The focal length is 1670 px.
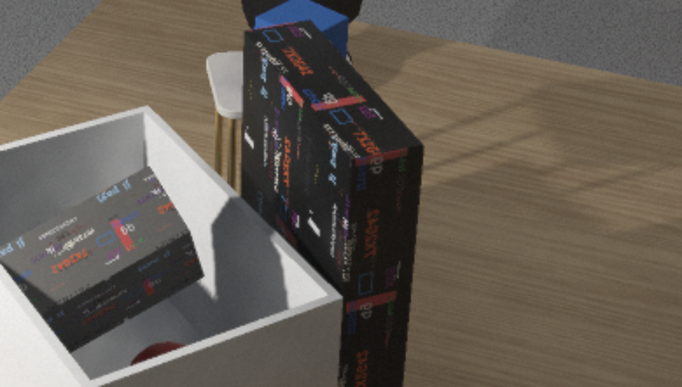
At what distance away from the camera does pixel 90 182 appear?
1.397 meters

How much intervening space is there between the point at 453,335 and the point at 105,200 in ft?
1.175

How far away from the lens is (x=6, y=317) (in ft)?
3.952

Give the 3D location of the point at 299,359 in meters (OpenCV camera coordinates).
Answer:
(-0.029, 0.118, 1.202)

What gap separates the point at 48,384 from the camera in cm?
116.3

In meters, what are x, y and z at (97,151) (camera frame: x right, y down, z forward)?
(-0.201, -0.035, 1.384)

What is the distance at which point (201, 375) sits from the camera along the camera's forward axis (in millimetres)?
1154

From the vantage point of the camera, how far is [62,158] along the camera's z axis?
1.368 m

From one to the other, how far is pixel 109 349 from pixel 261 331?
0.270 meters

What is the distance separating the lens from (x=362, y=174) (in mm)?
1152

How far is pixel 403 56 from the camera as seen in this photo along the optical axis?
6.025ft

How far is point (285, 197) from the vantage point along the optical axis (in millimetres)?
1274
